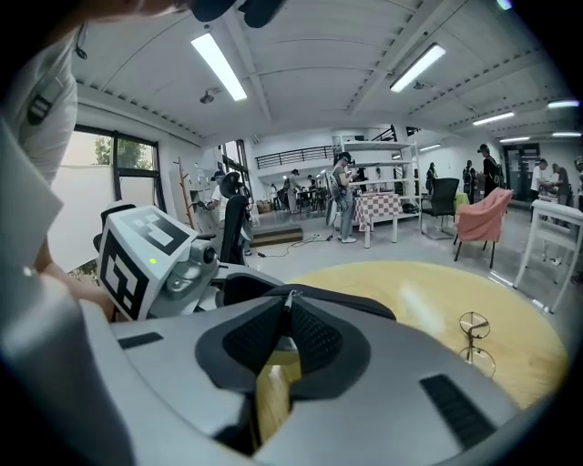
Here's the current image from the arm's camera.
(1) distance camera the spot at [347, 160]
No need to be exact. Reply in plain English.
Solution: The spot at [347, 160] sits 191 centimetres from the camera.
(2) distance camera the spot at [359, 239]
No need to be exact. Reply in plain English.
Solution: The spot at [359, 239] sits 232 centimetres from the camera.
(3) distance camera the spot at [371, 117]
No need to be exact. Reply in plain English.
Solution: The spot at [371, 117] sits 259 centimetres from the camera.
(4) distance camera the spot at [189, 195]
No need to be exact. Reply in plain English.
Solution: The spot at [189, 195] sits 211 centimetres from the camera.
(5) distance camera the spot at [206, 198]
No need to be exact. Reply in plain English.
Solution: The spot at [206, 198] sits 265 centimetres from the camera.
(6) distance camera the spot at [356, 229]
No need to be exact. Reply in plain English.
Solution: The spot at [356, 229] sits 283 centimetres from the camera.
